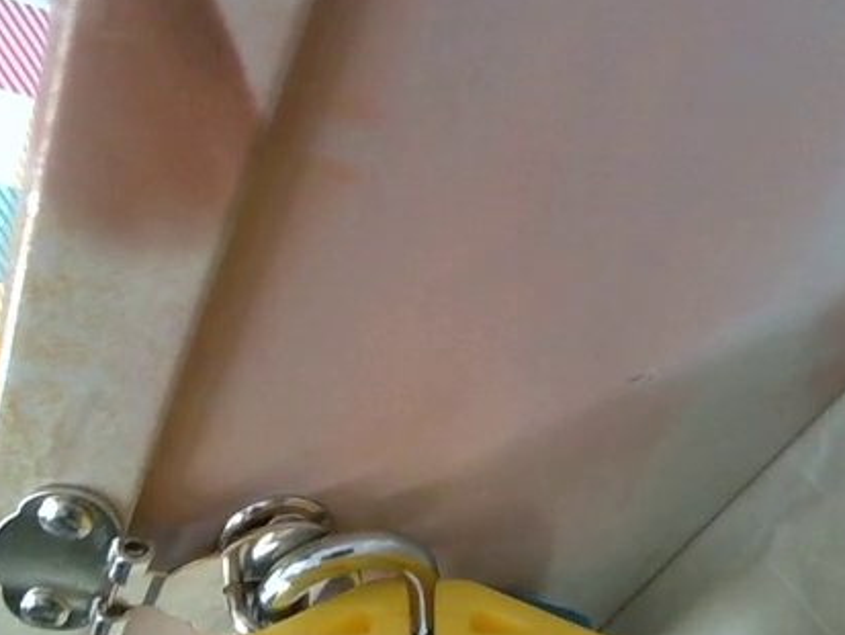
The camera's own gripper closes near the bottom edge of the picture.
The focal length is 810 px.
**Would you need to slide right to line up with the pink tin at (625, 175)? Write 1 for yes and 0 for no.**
1

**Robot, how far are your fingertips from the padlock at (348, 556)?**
12 millimetres away.

